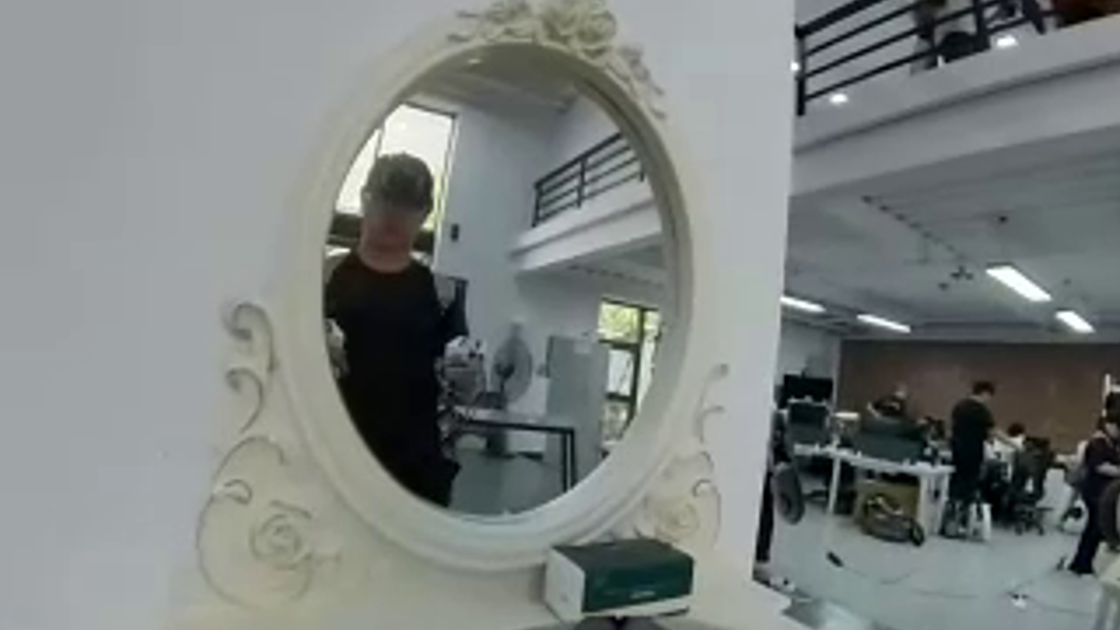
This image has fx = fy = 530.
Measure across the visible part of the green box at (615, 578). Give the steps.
True size ≈ 17.5 cm
Opposite edges: (542, 583), (693, 573)
Size in pixels = √((693 − 542)² + (583 − 573)²) = 151 px
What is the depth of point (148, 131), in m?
0.378
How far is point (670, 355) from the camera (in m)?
0.706
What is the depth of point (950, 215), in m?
3.269
